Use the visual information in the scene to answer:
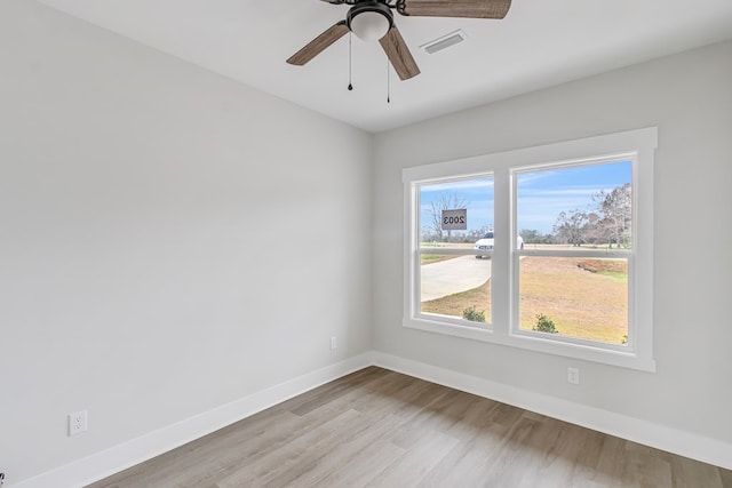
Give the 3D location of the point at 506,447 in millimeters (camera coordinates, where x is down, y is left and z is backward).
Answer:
(1449, -997, -2430)

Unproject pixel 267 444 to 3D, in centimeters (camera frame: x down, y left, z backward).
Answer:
(144, 71, -245)

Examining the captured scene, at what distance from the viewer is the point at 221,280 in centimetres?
270

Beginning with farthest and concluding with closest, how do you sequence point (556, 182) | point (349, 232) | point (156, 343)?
point (349, 232) > point (556, 182) > point (156, 343)

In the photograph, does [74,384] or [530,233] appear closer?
[74,384]

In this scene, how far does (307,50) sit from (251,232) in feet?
5.10

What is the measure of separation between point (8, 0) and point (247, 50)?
121 cm

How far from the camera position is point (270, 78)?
2764mm

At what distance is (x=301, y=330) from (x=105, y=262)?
1.72 m

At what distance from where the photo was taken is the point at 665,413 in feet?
7.86

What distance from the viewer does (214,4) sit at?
6.25ft

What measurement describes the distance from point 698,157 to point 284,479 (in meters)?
3.42

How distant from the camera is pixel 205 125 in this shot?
2.61 meters

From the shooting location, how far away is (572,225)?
2881mm

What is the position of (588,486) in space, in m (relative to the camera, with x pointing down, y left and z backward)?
(1.45, -1.33, -2.04)

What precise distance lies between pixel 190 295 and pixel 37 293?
2.71 feet

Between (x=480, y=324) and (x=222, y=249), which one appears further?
(x=480, y=324)

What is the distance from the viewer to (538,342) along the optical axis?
2.95 metres

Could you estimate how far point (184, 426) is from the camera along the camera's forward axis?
8.11ft

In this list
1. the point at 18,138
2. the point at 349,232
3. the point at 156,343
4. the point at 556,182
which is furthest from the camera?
the point at 349,232

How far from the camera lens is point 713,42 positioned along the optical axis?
2.25 m

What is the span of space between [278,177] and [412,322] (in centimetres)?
209

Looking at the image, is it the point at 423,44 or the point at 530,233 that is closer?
the point at 423,44
